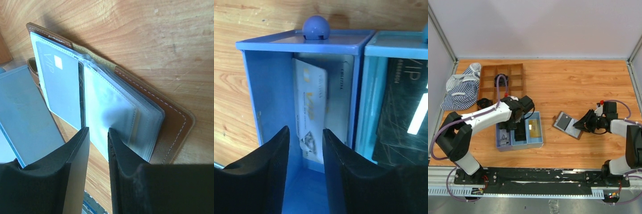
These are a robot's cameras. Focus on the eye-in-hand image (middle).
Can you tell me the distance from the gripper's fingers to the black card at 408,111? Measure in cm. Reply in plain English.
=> About 8.3 cm.
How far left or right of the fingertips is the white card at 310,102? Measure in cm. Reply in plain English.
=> Something like 0.4 cm to the right.
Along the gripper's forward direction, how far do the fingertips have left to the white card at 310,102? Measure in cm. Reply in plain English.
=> It's 4.0 cm.
